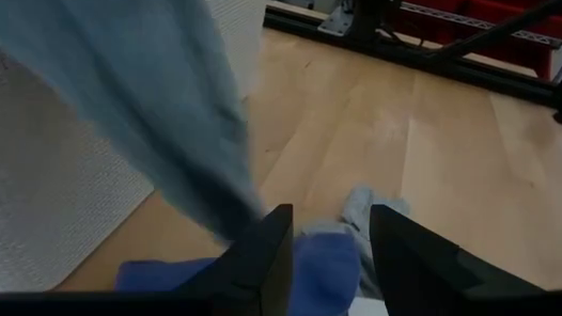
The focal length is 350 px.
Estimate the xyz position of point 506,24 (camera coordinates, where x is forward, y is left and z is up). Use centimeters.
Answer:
(53.5, -36.5, 21.7)

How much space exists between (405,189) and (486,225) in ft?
0.272

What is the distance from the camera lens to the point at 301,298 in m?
0.216

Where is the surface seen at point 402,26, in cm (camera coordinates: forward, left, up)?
(189.0, -67.6, 73.5)

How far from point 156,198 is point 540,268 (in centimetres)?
33.9

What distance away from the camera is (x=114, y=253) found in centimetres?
25.3

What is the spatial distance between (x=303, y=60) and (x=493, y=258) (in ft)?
1.310

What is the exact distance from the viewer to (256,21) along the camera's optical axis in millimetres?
379

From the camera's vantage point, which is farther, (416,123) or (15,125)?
(416,123)

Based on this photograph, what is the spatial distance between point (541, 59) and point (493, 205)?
1.935 metres

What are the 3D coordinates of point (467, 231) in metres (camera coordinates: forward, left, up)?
(0.311, -0.174, -0.068)

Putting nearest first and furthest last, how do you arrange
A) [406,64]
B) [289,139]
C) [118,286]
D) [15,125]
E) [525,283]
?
[525,283], [15,125], [118,286], [289,139], [406,64]

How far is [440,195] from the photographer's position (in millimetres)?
346

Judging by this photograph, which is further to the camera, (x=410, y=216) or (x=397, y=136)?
(x=397, y=136)

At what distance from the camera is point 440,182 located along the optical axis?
14.32 inches

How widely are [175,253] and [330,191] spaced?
0.490 feet

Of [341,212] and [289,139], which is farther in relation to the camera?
[289,139]

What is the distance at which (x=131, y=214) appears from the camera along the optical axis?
282 mm

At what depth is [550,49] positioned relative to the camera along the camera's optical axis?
5.637 ft

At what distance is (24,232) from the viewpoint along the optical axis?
0.612ft

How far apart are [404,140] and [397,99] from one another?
0.105 m

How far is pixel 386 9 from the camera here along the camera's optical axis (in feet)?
1.953

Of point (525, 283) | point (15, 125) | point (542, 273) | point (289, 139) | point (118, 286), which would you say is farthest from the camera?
point (289, 139)
